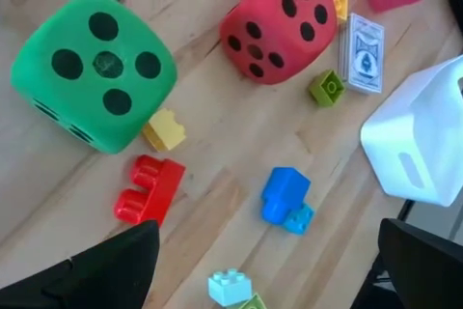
<question>If the green die @ (94, 70) were pushed directly away from the red die @ (276, 32), would it move to the left or right in the image?</question>
<answer>left</answer>
<question>Using only one horizontal arrow key, which one, left or right, walks a crosshair from the green die @ (94, 70) onto the blue brick @ (286, 187)?</question>
<answer>right</answer>
